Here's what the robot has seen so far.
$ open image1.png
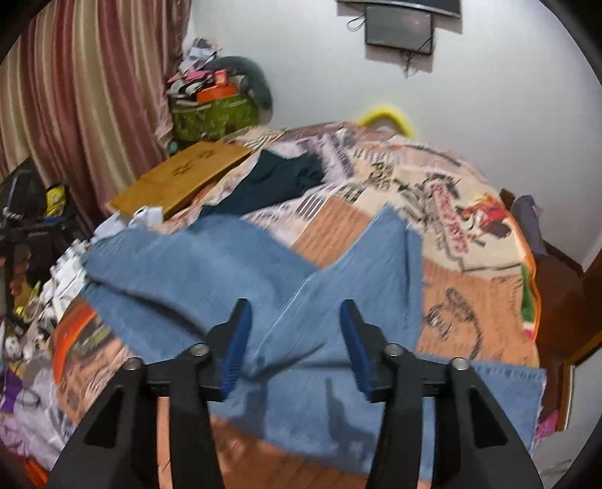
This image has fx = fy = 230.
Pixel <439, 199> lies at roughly 0.480 m from the camera.
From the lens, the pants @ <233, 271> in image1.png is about 0.270 m away.
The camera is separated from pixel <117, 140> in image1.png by 1.132 m.
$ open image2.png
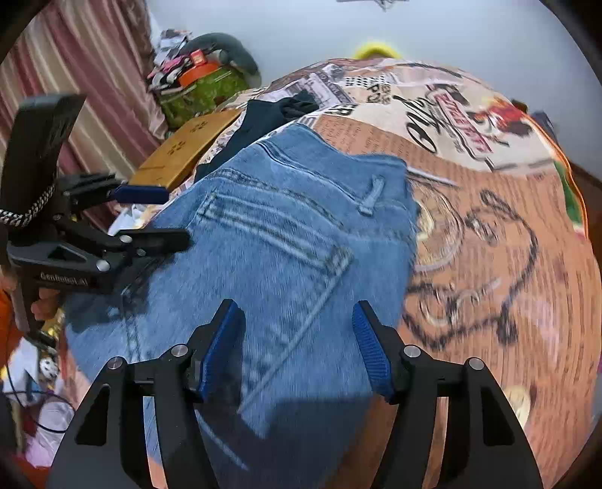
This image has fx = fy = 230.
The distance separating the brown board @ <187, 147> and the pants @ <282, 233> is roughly 0.717 m.
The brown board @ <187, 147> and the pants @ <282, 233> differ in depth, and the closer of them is the pants.
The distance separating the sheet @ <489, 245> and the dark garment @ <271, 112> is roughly 0.361 m.
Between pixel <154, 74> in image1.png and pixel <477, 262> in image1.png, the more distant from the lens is pixel <154, 74> in image1.png.
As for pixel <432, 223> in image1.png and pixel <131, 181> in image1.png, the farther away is pixel <131, 181> in image1.png.
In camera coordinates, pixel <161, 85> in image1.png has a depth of 1.288 m.
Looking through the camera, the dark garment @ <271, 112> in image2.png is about 0.335 m away.
